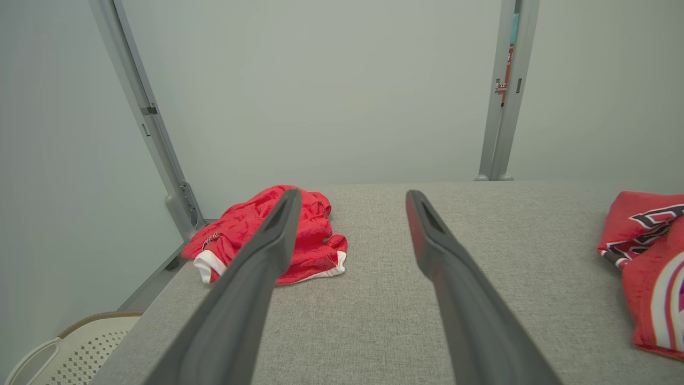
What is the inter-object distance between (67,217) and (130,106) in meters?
0.311

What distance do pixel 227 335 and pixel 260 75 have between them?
2.458 ft

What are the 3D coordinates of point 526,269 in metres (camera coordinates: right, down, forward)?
(0.192, 0.087, 0.263)

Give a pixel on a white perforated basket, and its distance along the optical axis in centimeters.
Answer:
(69, 347), 46.7 centimeters

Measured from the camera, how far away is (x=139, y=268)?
2.200ft

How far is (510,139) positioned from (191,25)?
2.939 ft

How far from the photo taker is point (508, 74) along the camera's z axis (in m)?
0.620

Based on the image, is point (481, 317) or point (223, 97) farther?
point (223, 97)

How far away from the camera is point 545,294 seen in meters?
0.235

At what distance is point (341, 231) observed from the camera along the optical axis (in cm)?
35.4

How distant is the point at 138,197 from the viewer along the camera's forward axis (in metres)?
0.678

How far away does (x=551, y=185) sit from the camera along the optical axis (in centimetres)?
42.1

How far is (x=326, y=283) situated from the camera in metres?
0.279

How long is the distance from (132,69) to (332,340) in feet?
2.817

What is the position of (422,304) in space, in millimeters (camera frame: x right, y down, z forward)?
(77, 113, 244)

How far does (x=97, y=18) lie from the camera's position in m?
0.565

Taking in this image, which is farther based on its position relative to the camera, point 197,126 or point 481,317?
point 197,126

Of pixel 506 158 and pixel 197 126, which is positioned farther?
pixel 197 126
